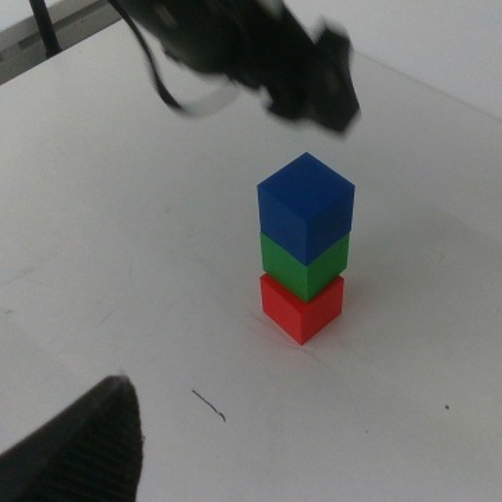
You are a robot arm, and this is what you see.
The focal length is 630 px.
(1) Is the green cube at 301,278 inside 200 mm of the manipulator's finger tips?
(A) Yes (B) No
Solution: (B)
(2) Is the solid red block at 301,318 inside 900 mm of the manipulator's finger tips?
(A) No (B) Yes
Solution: (B)
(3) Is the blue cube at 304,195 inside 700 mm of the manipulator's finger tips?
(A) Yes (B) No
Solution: (A)
